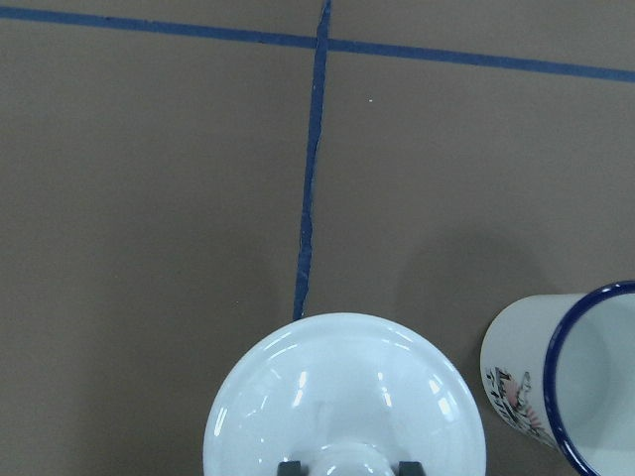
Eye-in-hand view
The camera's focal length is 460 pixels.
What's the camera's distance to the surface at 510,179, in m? around 0.346 meters
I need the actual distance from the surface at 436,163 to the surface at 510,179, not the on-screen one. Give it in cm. around 5.8 centimeters
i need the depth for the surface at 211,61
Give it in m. around 0.346 meters
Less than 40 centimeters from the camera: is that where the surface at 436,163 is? yep
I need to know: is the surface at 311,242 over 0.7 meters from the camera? nope
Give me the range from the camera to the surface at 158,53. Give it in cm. around 34.4 centimeters
